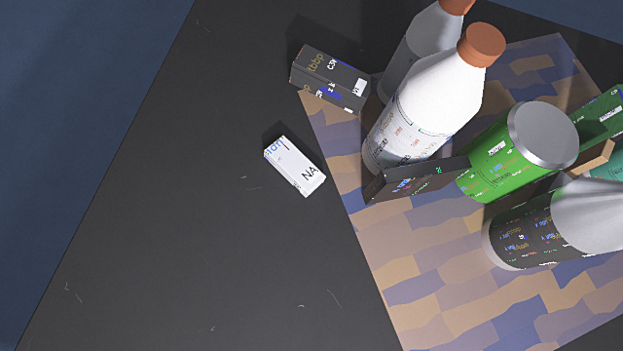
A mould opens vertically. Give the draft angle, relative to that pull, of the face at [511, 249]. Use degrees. Around 0°.
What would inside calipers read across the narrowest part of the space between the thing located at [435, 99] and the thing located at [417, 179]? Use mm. Around 6 millimetres.
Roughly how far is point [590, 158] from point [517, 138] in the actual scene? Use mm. Around 159 millimetres.
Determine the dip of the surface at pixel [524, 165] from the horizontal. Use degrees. Around 90°.
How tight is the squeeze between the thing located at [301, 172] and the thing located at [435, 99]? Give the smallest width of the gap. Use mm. Around 55 millimetres.
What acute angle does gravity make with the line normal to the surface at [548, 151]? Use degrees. Around 0°.
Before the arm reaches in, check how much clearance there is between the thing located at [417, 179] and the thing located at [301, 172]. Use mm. Around 44 millimetres.
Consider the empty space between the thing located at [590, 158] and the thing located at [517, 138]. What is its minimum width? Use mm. Around 73 millimetres.
